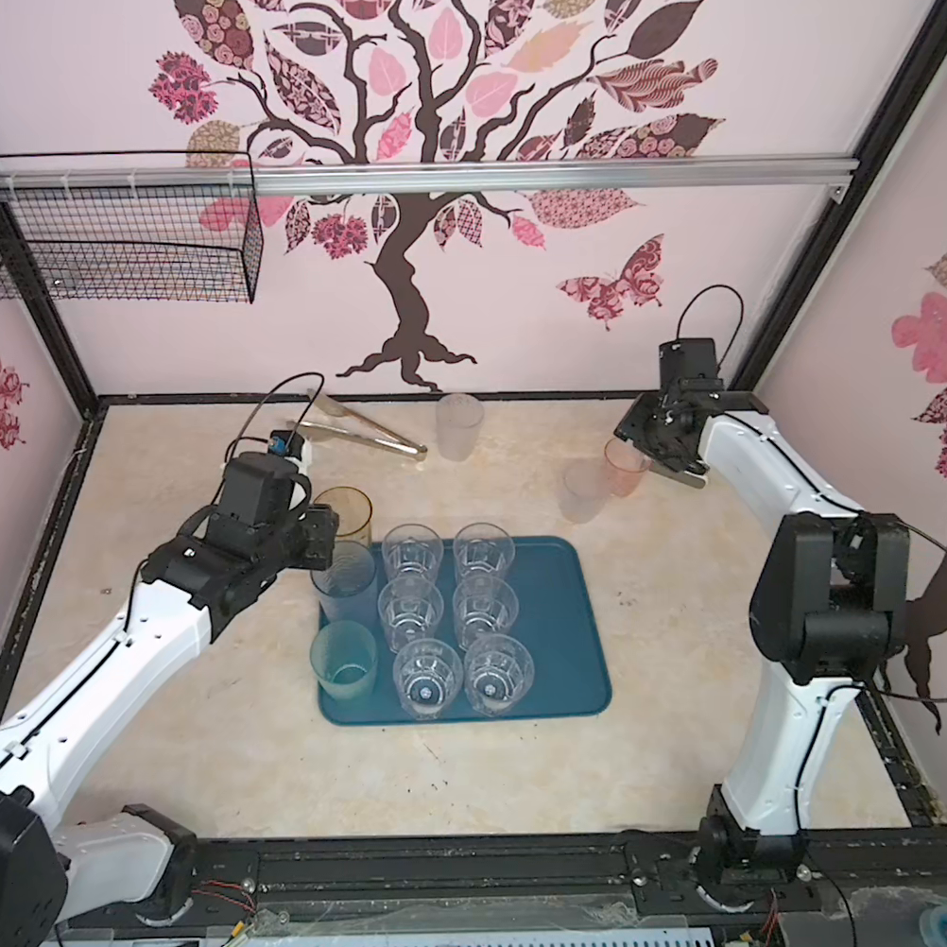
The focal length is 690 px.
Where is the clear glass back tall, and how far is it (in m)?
(459, 416), 1.123 m
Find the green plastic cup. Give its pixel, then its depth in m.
(343, 653), 0.868 m
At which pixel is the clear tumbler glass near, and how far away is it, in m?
(480, 606), 0.942 m
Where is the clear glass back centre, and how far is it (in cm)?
(498, 671), 89.8 cm
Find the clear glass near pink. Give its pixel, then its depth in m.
(413, 551), 1.008 m
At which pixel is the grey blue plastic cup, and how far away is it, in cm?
(343, 594), 92.6 cm
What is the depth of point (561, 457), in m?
1.148
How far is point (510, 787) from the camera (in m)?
0.826
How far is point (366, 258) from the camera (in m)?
1.066
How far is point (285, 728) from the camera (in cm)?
87.3
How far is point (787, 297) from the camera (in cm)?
108.9
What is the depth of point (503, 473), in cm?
113.2
